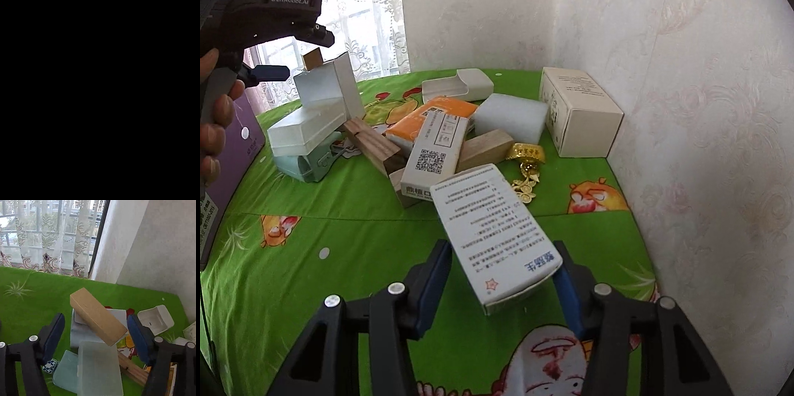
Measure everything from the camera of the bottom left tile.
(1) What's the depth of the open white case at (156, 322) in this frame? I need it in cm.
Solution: roughly 23.2 cm
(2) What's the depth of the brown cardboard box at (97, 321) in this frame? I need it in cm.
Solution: roughly 10.6 cm
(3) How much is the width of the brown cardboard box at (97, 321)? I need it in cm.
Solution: roughly 2.5 cm
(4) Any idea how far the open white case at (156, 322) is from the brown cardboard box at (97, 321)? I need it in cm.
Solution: roughly 19.0 cm
